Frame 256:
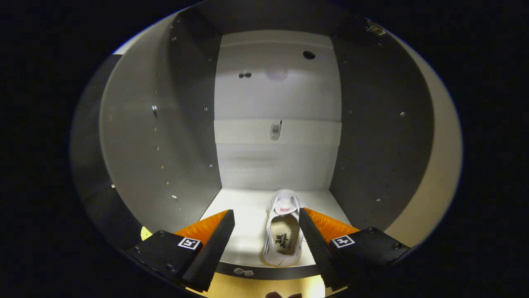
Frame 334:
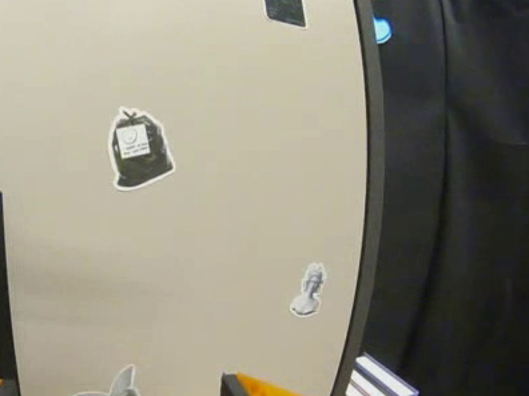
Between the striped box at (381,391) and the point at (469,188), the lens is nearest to the striped box at (381,391).
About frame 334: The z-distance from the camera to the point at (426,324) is 39.2 in.
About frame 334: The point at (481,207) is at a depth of 36.4 in.
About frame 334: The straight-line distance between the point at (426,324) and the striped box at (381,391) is 19.9 in.
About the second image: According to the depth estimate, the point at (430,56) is 36.5 in from the camera.
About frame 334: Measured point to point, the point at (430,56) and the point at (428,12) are 5.2 in apart.
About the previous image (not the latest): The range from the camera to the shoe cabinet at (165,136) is 6.7 in.
